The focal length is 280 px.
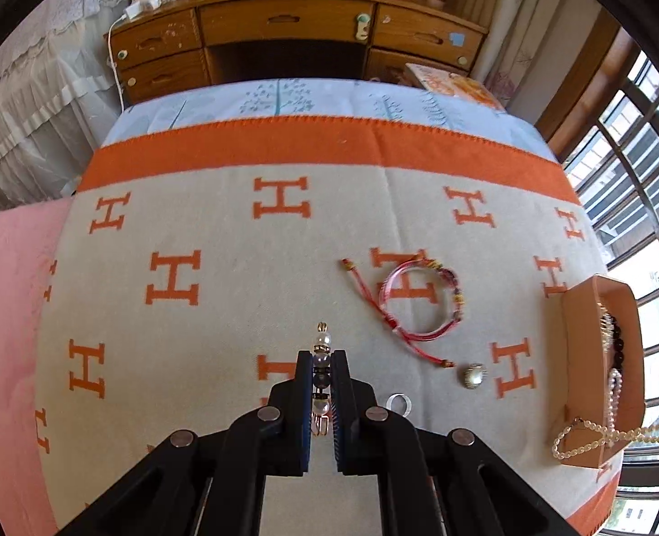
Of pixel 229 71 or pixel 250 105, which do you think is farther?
pixel 229 71

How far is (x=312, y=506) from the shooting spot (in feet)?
0.433

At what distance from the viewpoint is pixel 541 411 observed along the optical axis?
16.5 cm

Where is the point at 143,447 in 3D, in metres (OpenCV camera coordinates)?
(-0.132, 0.125, 0.134)

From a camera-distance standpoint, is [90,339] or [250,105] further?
[250,105]

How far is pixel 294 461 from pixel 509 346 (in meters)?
0.201

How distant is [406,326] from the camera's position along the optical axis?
0.188 meters

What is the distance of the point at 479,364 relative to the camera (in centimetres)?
17.6

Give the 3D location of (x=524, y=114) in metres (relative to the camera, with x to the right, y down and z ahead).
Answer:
(0.627, -0.505, 0.630)

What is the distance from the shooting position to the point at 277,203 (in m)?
0.220

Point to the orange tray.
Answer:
(583, 345)

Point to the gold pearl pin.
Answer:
(322, 345)

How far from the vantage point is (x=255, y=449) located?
0.194 feet

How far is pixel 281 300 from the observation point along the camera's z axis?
0.189 meters

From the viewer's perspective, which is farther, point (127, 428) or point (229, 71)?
point (229, 71)

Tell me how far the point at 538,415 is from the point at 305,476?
198mm

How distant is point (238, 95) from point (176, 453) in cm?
36.4

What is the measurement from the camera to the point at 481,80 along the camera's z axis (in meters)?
0.659

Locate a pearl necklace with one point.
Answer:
(590, 436)

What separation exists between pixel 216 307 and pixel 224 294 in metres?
0.011
